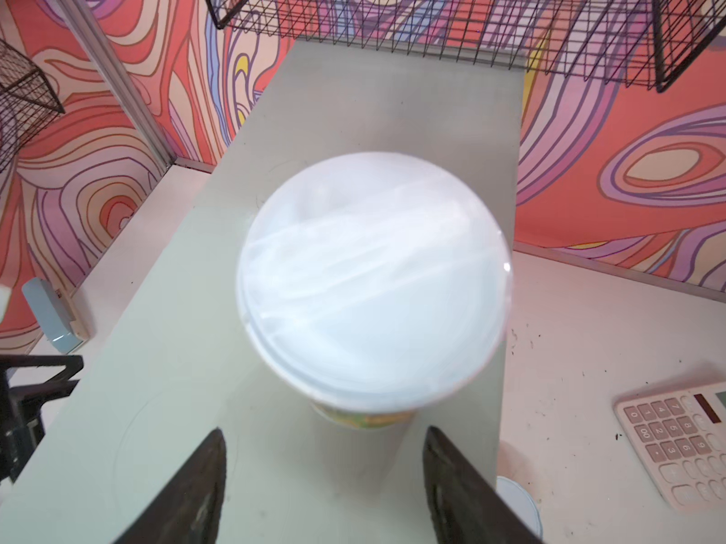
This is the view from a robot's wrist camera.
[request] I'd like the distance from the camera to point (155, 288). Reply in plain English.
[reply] Looking through the camera, point (155, 288) is about 17 centimetres away.
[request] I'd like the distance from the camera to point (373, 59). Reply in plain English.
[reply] Looking through the camera, point (373, 59) is about 28 centimetres away.
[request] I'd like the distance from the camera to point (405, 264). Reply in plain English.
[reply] Looking through the camera, point (405, 264) is about 8 centimetres away.
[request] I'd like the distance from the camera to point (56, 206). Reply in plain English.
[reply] Looking through the camera, point (56, 206) is about 53 centimetres away.
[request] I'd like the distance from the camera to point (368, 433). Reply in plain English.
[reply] Looking through the camera, point (368, 433) is about 14 centimetres away.
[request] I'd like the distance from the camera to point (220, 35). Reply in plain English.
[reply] Looking through the camera, point (220, 35) is about 48 centimetres away.
